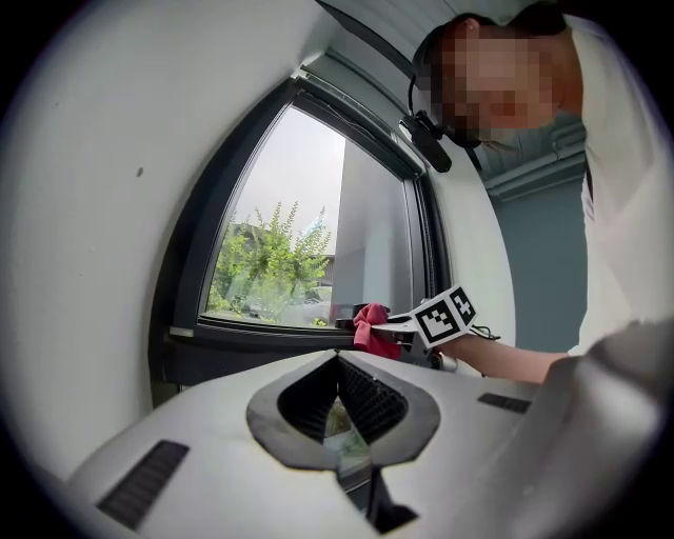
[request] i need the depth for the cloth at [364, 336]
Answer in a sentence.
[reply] Measured from the camera, the cloth at [364, 336] is 0.300 m away.
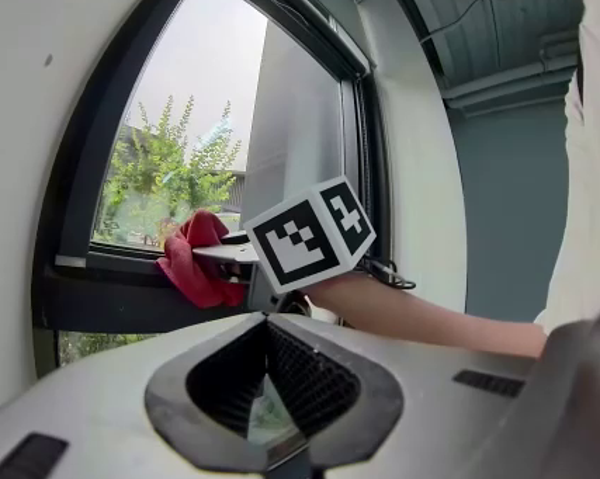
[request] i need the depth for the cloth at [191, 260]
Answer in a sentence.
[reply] Measured from the camera, the cloth at [191, 260] is 0.225 m away.
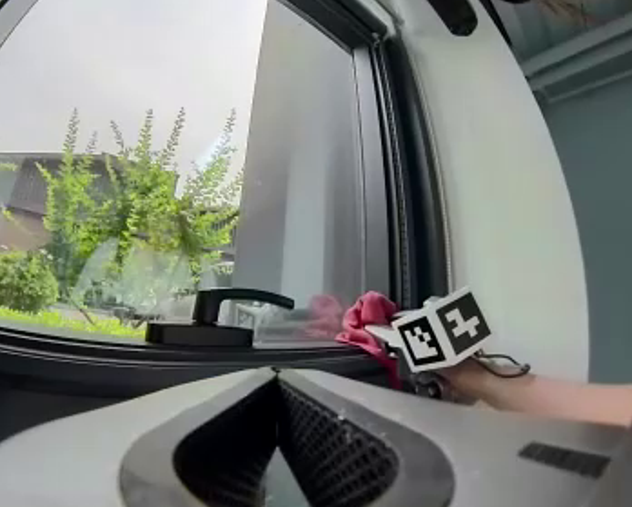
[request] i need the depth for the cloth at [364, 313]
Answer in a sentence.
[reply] Measured from the camera, the cloth at [364, 313] is 0.448 m away.
